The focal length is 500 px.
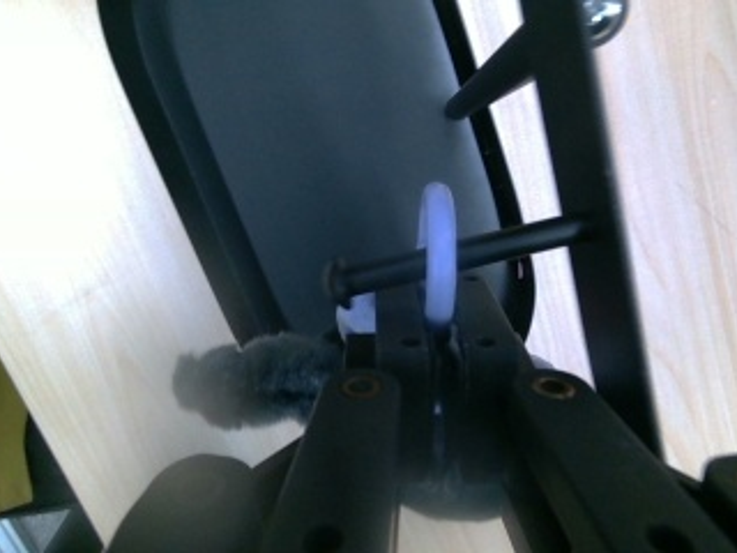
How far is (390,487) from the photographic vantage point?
55 mm

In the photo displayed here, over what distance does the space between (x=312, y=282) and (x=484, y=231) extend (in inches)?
3.81

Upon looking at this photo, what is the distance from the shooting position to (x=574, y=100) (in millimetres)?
77

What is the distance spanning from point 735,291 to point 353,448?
0.948 feet

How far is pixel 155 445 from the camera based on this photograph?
12.33 inches

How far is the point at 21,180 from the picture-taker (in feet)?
0.90

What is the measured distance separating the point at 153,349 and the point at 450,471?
0.836ft

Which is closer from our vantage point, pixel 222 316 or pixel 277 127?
pixel 277 127

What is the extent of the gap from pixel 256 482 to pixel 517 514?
0.126 feet

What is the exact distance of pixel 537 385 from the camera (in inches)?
2.88

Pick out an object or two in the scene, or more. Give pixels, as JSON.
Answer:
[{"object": "black peg", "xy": [491, 245]}]

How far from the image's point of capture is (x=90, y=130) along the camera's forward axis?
265 mm

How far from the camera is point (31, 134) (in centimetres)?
26.8

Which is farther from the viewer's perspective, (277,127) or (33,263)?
(33,263)

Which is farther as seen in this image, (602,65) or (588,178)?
(602,65)

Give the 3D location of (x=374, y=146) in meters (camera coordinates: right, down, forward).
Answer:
(0.003, -0.066, 0.256)

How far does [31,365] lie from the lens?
1.001 feet

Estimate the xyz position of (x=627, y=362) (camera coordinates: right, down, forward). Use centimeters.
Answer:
(3.5, 1.2, 6.7)
